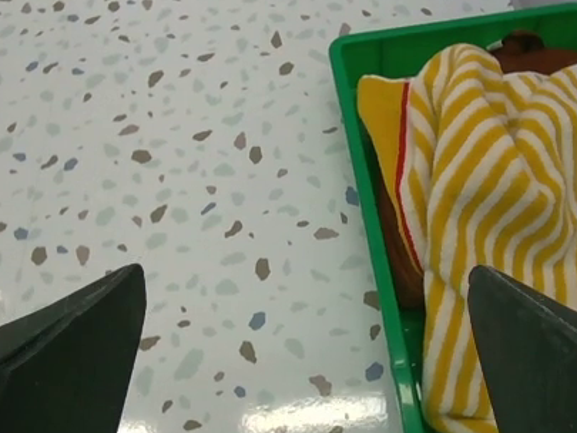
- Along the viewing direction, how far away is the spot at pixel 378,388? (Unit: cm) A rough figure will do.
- about 41cm
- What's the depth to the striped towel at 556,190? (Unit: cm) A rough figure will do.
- about 34cm
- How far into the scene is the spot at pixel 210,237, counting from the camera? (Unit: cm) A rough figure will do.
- about 50cm
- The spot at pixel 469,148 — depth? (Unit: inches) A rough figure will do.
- about 13in
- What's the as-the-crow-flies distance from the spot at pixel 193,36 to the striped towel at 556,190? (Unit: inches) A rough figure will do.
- about 17in
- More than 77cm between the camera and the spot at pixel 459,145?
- no
